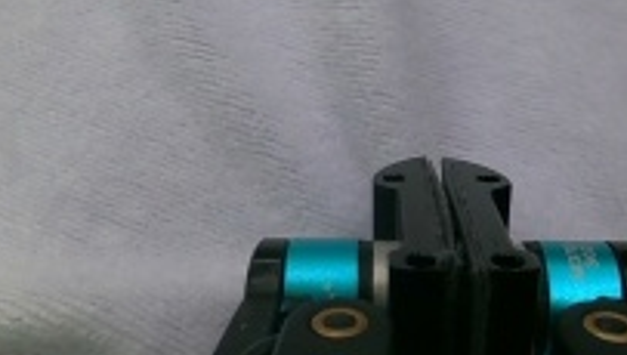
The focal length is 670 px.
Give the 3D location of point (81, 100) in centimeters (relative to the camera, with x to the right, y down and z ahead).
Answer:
(-4.3, -1.4, 12.9)

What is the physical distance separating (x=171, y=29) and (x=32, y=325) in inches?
2.36

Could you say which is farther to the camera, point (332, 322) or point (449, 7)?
point (449, 7)

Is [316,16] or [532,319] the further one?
[316,16]

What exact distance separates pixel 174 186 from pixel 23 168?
0.034 meters

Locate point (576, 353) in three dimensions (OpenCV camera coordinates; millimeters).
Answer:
(27, 18, 66)

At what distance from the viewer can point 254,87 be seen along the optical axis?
0.118 meters

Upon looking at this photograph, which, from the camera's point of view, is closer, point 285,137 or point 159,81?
point 285,137

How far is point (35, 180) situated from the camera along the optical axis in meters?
0.123

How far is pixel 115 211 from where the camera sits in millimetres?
120

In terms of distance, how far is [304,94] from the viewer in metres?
0.113

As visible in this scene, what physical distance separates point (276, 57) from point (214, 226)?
4.2cm

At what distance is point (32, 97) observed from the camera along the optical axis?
130 mm

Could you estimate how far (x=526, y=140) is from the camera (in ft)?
0.362

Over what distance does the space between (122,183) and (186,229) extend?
2.5cm

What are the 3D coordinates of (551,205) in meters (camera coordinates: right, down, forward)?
(0.038, 0.004, 0.104)

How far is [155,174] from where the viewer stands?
12.1 centimetres

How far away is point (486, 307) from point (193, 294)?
0.044m

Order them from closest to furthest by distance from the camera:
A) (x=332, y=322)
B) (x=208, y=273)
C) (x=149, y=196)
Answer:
(x=332, y=322) < (x=208, y=273) < (x=149, y=196)

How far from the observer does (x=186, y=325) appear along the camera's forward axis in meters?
0.095

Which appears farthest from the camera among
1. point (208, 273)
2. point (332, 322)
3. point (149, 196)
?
point (149, 196)

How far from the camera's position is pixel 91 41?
5.26 inches

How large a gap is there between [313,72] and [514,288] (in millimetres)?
56
